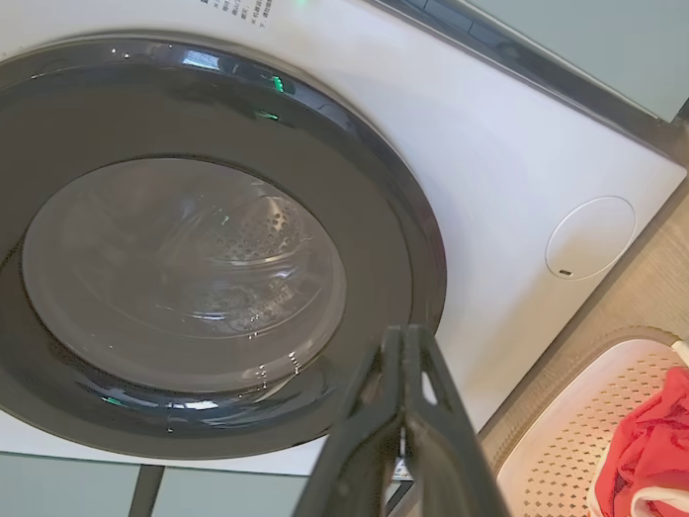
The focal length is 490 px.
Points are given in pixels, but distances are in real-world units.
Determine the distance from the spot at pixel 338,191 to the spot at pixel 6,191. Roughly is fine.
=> 26 cm
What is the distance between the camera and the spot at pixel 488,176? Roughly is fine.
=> 47 cm
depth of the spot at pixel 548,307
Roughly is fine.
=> 58 cm
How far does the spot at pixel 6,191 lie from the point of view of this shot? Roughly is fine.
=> 41 cm
